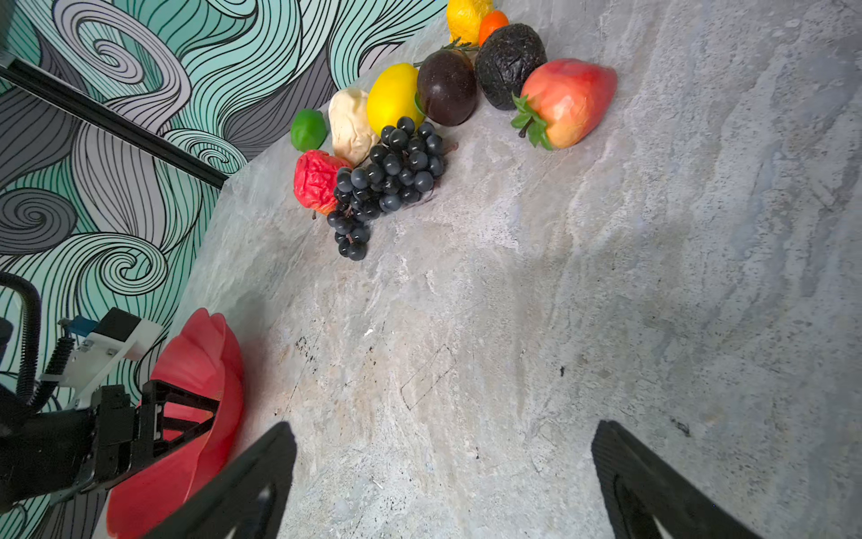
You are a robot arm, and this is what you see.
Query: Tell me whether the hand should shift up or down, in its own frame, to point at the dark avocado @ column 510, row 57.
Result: Up.
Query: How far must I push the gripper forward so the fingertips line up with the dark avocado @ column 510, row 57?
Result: Approximately 22.8 centimetres.
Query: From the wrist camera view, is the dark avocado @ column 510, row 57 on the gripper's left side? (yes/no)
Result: no
